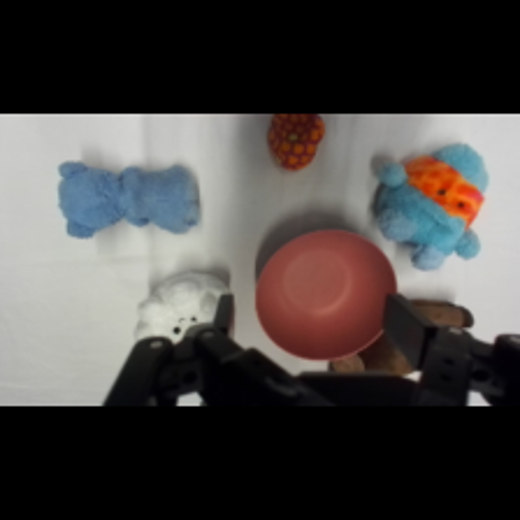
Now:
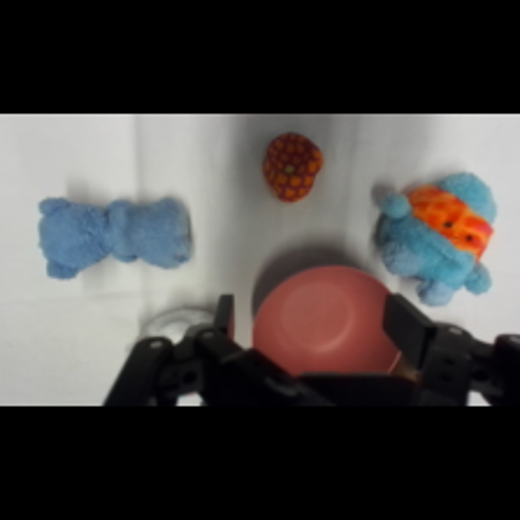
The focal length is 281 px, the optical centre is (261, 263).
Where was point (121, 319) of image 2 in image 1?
[133, 282]
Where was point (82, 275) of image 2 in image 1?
[97, 236]
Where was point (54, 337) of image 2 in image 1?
[70, 298]
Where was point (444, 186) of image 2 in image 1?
[439, 156]
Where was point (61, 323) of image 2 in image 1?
[77, 285]
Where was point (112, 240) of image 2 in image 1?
[126, 203]
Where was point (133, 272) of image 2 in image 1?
[144, 236]
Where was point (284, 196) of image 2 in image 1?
[287, 163]
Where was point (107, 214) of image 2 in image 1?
[122, 179]
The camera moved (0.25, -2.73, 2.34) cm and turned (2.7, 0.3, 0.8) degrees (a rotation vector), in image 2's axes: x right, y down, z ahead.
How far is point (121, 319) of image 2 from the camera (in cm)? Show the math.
Match in image 1: (133, 282)
Lens distortion: small
With the camera's turn undone = (133, 282) rotated by (-2.7, -0.3, -0.8) degrees = (131, 297)
Parallax in y = 297 − 319 = -22 px
Pixels from centre = 297 − 263 = 34 px
Depth = (focal length × move down − pixels from centre × move ahead) / parallax = (281 × (-2.73) − 34 × 2.34) / (-22) = (-767.13 − 79.56) / (-22) = -846.69 / (-22) = 38.5 cm
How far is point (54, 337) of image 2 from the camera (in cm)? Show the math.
Match in image 1: (70, 298)
Lens distortion: small
With the camera's turn undone = (70, 298) rotated by (-2.7, -0.3, -0.8) degrees = (67, 314)
Parallax in y = 314 − 337 = -23 px
Pixels from centre = 314 − 263 = 51 px
Depth = (focal length × move down − pixels from centre × move ahead) / parallax = (281 × (-2.73) − 51 × 2.34) / (-23) = (-767.13 − 119.34) / (-23) = -886.47 / (-23) = 38.5 cm
